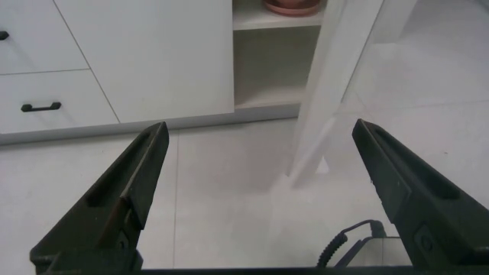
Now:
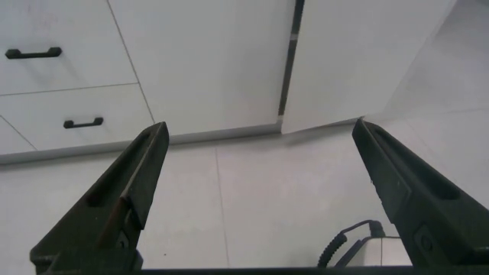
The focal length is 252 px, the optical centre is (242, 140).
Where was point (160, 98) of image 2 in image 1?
[114, 85]
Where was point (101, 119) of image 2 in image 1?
[58, 104]
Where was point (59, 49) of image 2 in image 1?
[5, 33]
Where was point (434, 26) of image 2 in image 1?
[378, 18]
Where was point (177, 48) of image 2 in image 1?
[122, 35]
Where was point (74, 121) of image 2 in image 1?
[32, 104]
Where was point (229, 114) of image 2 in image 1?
[185, 102]
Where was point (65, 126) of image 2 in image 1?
[23, 109]
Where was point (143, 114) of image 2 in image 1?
[100, 100]
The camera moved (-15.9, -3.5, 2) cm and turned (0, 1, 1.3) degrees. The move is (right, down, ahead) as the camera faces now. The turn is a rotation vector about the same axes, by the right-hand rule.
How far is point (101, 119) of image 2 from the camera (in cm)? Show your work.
Same point in image 1: (58, 104)
Lens distortion: small
With the camera's turn undone = (58, 104) rotated by (0, -1, -1.3) degrees = (50, 108)
Parallax in x = 50 - 101 = -51 px
Pixels from centre = 50 - 242 = -192 px
Depth = (focal length * move right - pixels from centre * move ahead) / parallax = (252 * (-15.9) - (-192) * 2) / (-51) = (-4006.8 - (-384)) / (-51) = -3622.8 / (-51) = 71.0 cm
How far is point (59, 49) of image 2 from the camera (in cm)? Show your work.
Same point in image 1: (5, 33)
Lens distortion: small
With the camera's turn undone = (5, 33) rotated by (0, -1, -1.3) degrees = (-6, 37)
Parallax in x = -6 - 59 = -65 px
Pixels from centre = -6 - 242 = -248 px
Depth = (focal length * move right - pixels from centre * move ahead) / parallax = (252 * (-15.9) - (-248) * 2) / (-65) = (-4006.8 - (-496)) / (-65) = -3510.8 / (-65) = 54.0 cm
